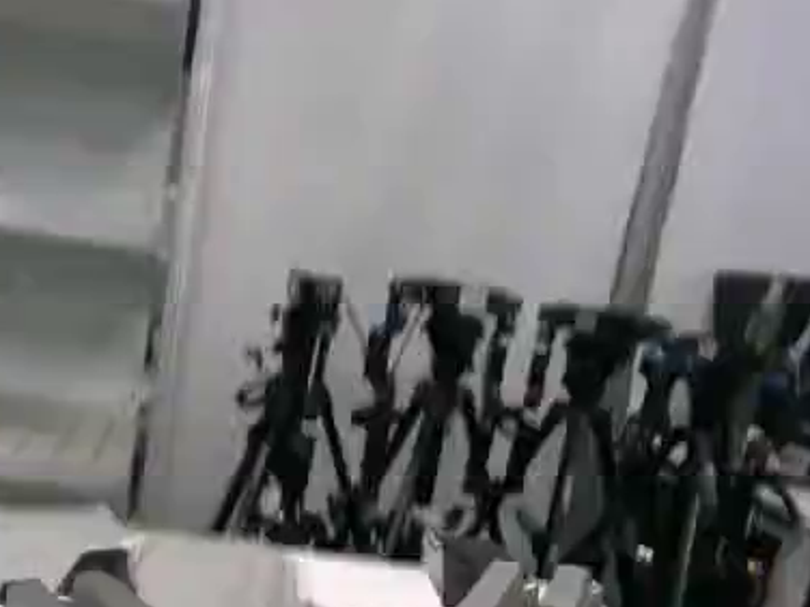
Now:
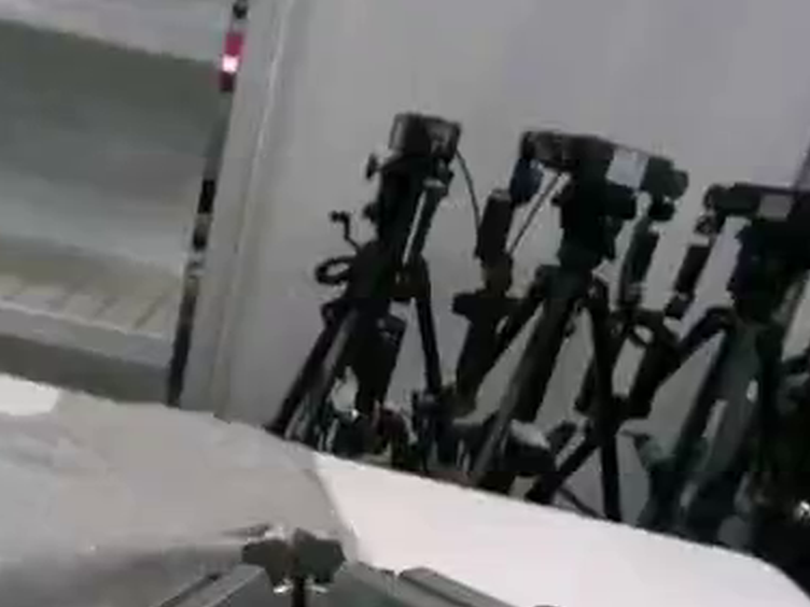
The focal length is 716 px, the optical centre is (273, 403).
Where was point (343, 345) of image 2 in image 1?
[266, 459]
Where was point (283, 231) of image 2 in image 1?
[203, 362]
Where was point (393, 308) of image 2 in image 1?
[304, 425]
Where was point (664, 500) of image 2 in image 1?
[540, 560]
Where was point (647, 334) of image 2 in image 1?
[512, 425]
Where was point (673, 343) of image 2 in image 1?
[535, 428]
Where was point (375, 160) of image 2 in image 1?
[278, 308]
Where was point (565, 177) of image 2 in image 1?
[427, 310]
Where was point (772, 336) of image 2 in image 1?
[603, 420]
